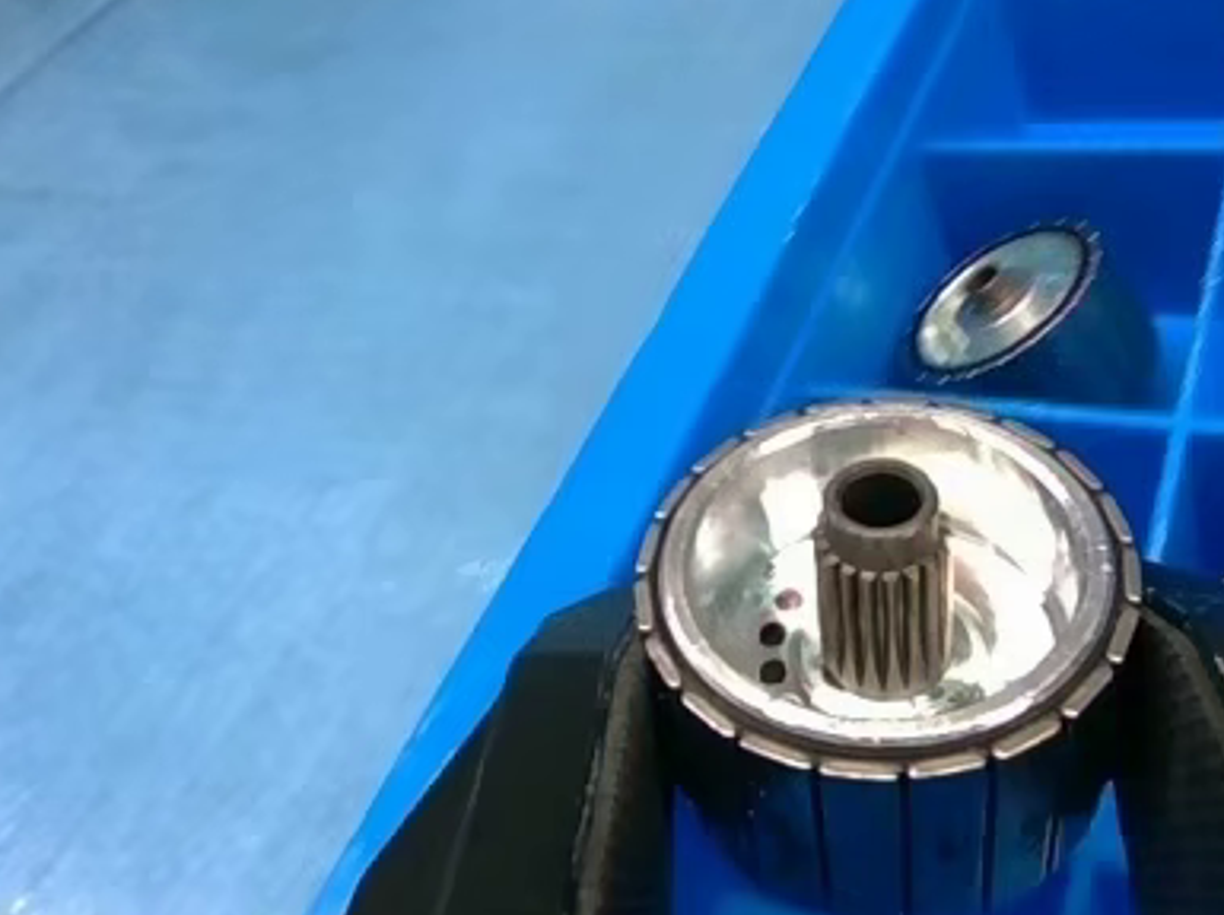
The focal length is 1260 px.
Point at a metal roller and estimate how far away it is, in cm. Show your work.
Location: (888, 605)
Edges: (650, 660), (1120, 660)
Size in the image = 1120 - 650 = 470 px
Real size ≈ 3.2 cm
Depth = focal length * real size / size in the image = 1260 * 3.2 / 470 = 8.6 cm
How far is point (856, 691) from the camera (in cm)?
8.7
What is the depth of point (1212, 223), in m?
0.204
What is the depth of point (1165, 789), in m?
0.083
